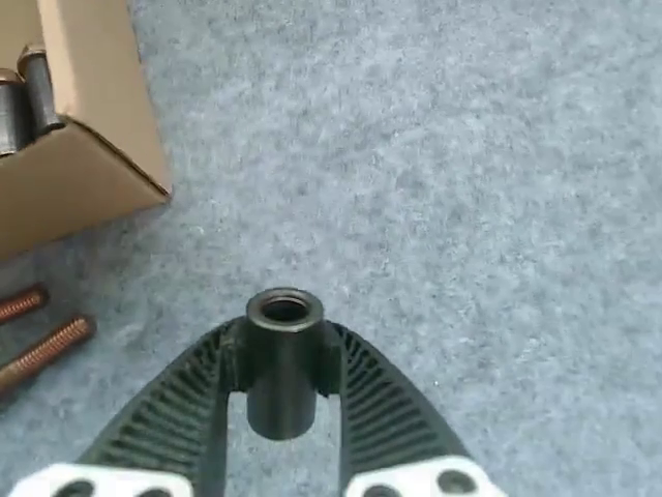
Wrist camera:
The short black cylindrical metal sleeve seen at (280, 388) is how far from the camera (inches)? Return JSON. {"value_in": 4.5}
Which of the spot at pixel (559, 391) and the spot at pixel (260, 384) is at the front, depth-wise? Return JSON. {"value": "spot at pixel (260, 384)"}
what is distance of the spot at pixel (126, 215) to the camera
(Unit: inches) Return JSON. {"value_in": 7.2}
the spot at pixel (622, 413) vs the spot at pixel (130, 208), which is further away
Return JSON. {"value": "spot at pixel (130, 208)"}
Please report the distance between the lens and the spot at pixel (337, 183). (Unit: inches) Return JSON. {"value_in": 6.9}
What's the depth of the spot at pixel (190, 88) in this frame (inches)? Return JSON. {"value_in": 7.6}
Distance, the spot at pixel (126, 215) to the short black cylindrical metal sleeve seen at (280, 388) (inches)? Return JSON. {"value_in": 4.2}
